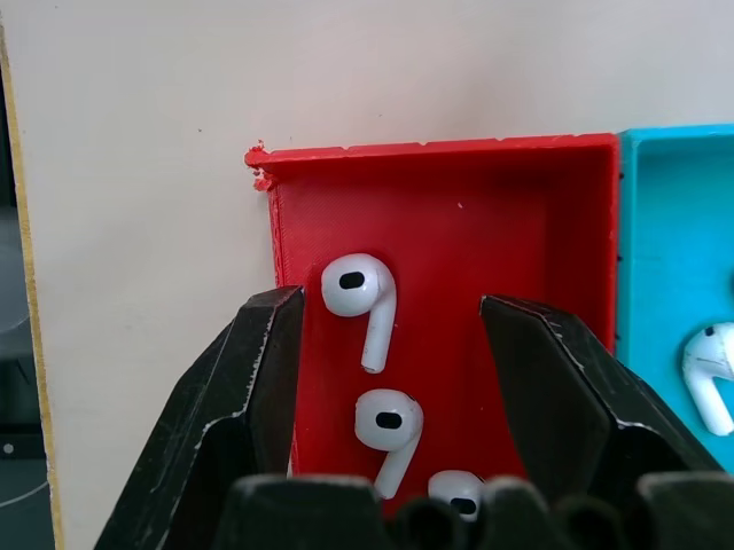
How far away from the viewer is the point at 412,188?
111mm

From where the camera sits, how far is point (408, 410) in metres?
0.110

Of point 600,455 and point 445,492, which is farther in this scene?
point 445,492

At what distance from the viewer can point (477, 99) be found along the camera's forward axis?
0.109 m

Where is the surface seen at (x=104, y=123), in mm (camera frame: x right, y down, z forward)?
(-65, -38, 113)

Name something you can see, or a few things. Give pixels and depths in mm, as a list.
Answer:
- red tray (459, 206): 111 mm
- earbuds (358, 290): 105 mm

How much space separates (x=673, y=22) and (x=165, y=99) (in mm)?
123

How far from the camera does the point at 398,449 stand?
0.366 ft

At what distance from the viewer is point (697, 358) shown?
110 millimetres

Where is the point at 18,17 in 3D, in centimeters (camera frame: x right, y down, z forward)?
(-8.5, -6.3, 11.0)

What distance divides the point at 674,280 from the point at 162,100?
0.135 meters

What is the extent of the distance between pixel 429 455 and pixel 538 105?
0.091 m

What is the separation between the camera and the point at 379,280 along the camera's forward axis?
107 millimetres

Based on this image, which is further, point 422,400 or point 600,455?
point 422,400

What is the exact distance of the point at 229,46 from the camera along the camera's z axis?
0.361 ft

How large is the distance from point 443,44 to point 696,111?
6.2cm

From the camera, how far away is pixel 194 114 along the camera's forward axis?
0.367 feet

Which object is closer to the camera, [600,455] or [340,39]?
[600,455]
